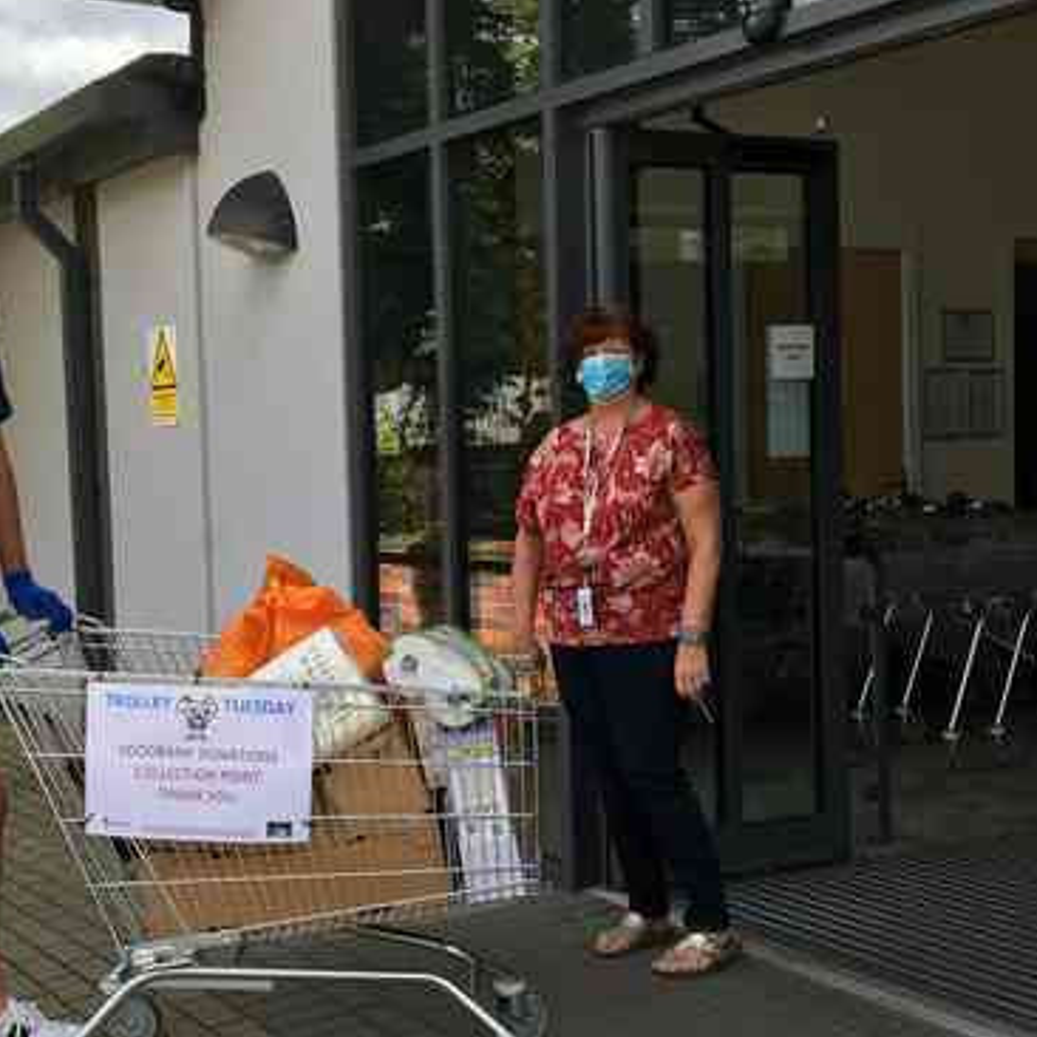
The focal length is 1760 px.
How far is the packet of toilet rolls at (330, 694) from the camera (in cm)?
376.4
